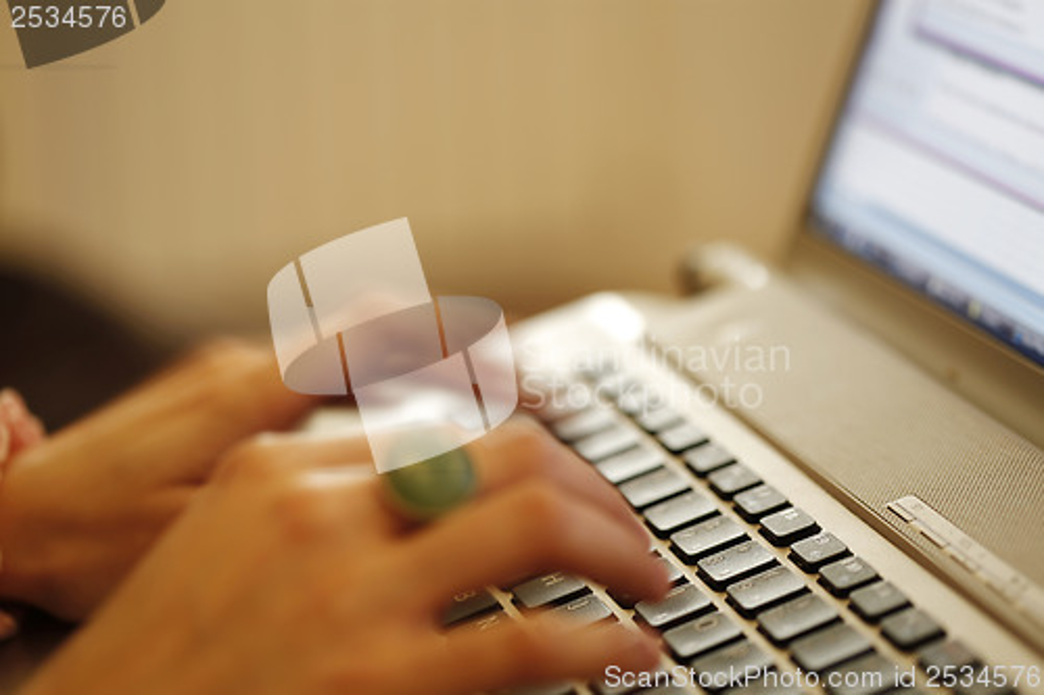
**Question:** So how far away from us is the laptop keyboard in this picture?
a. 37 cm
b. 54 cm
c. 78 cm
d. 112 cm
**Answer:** a

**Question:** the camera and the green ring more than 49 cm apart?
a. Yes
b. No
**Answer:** b

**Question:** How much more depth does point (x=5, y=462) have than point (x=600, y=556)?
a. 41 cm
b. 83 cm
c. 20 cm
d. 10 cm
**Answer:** d

